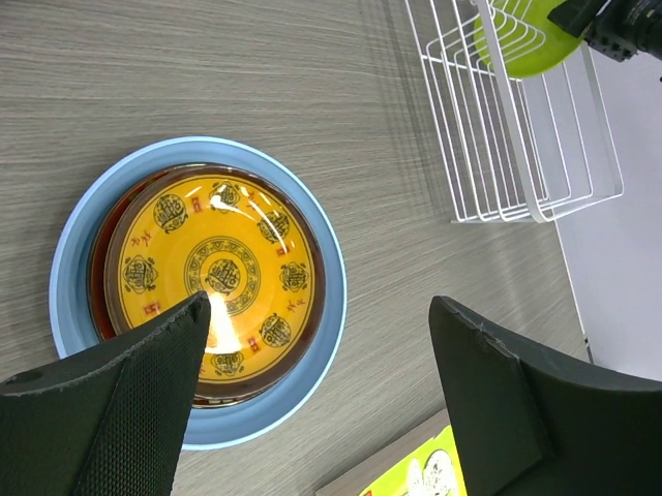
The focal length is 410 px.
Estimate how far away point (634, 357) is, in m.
0.73
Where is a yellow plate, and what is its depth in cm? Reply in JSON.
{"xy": [212, 229], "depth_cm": 27.1}
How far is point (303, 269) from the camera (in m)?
0.31
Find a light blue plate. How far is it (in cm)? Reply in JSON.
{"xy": [214, 428], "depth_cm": 24.9}
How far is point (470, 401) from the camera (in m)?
0.11
